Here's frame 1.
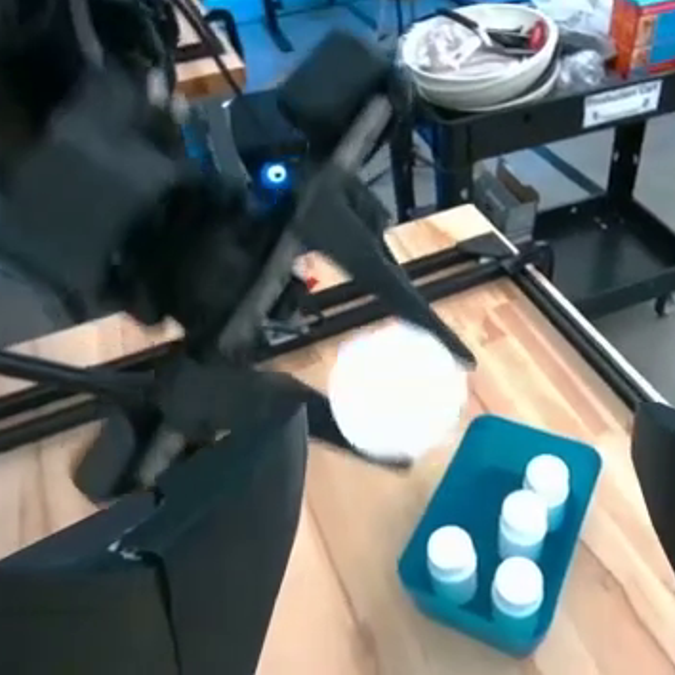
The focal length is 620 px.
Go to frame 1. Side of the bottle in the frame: right.
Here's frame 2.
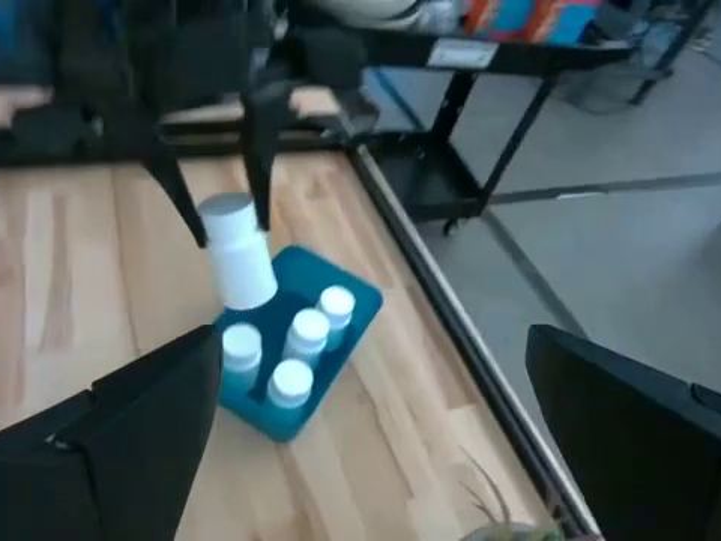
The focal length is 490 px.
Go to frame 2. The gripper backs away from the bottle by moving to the right.
